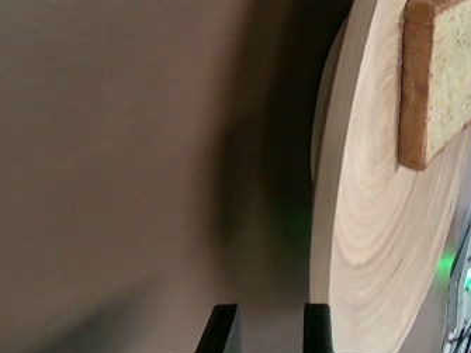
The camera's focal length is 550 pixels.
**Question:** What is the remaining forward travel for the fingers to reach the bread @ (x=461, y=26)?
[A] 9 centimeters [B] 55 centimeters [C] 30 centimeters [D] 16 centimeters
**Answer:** D

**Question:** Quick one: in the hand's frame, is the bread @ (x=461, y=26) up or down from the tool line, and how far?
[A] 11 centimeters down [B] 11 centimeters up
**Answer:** B

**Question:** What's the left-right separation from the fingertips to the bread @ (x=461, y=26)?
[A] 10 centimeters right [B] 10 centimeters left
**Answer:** A

